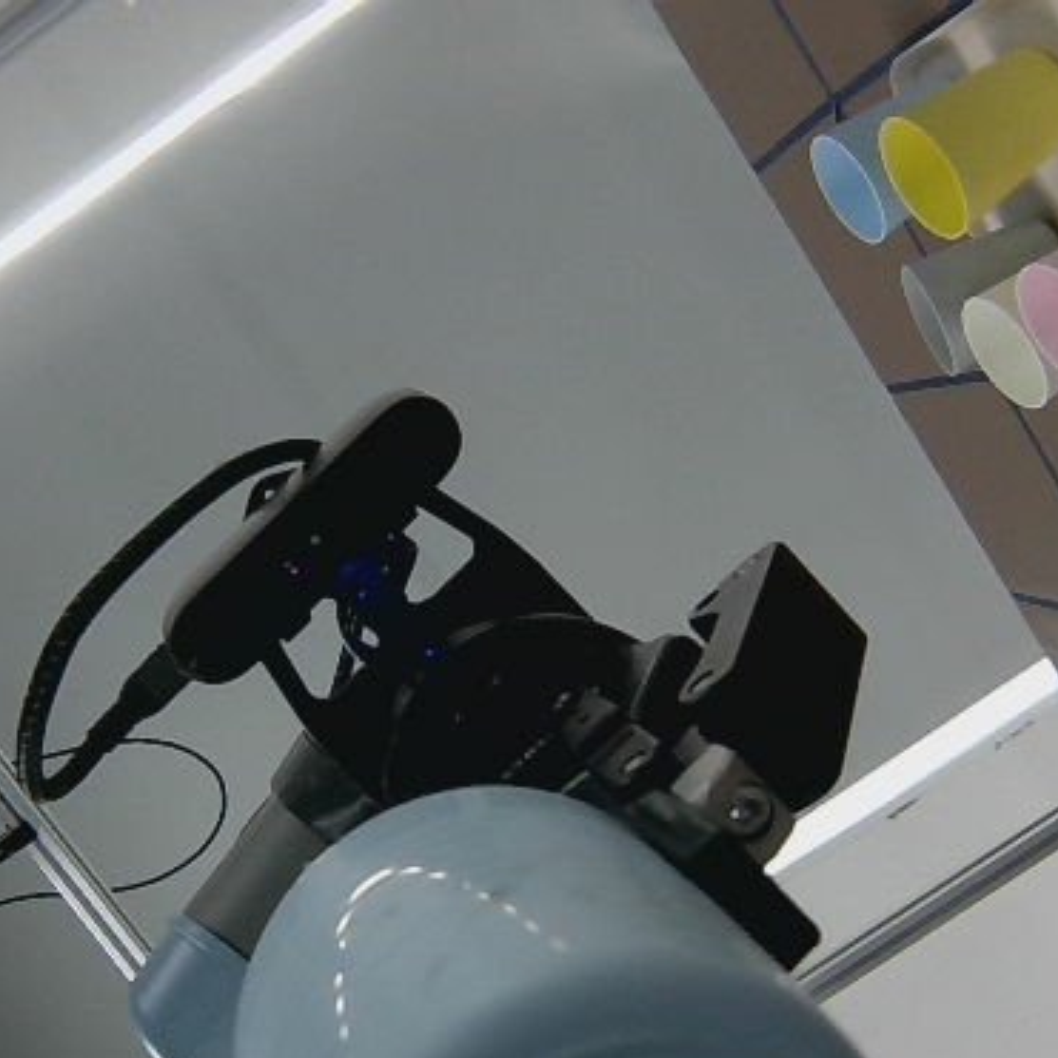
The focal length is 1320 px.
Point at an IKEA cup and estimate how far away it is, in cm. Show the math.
Location: (971, 144)
Opposite edges: (956, 84), (1014, 189)
Size in the image = √((1014 - 956)² + (189 - 84)²) = 120 px
True size ≈ 6.5 cm
Distance = focal length · true size / size in the image = 1320 · 6.5 / 120 = 71.5 cm
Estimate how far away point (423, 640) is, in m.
0.303
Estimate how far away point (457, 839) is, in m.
0.166
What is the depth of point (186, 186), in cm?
235.6
